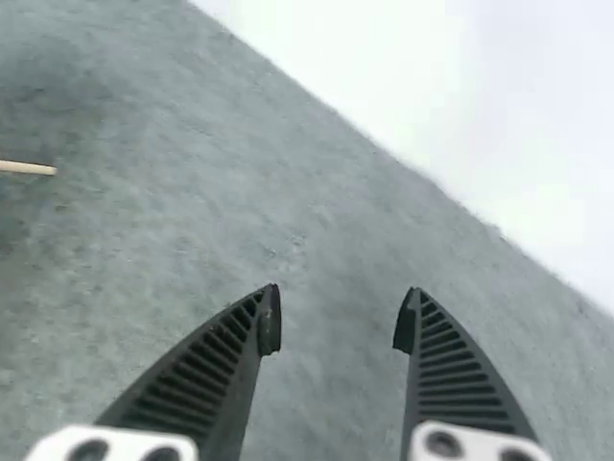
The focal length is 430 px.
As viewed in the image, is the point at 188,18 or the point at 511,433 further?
the point at 188,18

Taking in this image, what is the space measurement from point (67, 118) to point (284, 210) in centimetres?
16.3

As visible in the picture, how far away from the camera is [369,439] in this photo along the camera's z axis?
1.044 ft

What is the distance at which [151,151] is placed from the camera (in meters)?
0.31

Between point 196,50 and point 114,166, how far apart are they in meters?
0.12

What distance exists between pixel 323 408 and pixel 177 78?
0.27 meters

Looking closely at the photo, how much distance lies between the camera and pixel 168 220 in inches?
11.98

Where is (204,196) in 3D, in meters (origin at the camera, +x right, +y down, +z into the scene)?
(-0.072, -0.022, 0.319)

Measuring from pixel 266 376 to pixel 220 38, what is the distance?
0.875ft

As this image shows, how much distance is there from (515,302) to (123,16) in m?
0.41

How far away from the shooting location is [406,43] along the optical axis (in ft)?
1.02

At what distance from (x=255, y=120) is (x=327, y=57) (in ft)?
0.25

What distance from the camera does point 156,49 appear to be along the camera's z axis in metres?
0.34

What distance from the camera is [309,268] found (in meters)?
0.34

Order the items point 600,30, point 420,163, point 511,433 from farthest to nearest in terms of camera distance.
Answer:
point 420,163, point 600,30, point 511,433

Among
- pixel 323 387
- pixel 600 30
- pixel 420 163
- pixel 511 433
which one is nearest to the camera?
pixel 511 433

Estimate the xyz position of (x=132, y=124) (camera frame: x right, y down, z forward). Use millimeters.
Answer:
(-122, -73, 313)

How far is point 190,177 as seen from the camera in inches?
12.53

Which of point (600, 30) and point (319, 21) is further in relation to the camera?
point (319, 21)

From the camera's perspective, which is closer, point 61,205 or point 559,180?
point 61,205

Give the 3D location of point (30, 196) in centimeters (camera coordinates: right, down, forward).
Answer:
(-17.2, -1.9, 27.6)

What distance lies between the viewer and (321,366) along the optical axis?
0.32 metres

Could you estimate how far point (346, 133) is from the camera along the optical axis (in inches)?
15.04
